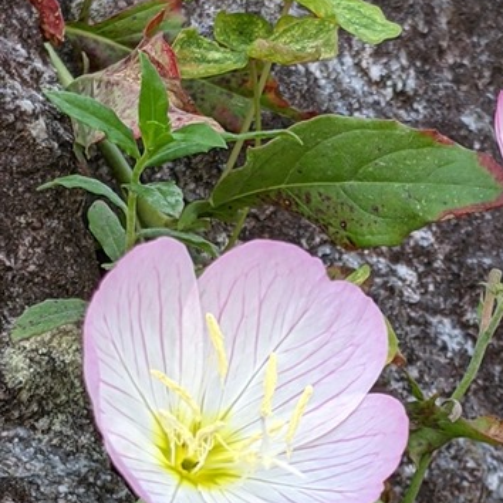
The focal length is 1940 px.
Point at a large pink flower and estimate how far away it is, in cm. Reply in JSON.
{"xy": [242, 390], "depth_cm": 33.0}
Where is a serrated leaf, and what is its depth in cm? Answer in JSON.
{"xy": [365, 178], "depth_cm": 35.7}
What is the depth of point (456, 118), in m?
0.426
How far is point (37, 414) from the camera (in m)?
0.350
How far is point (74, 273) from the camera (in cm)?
36.3
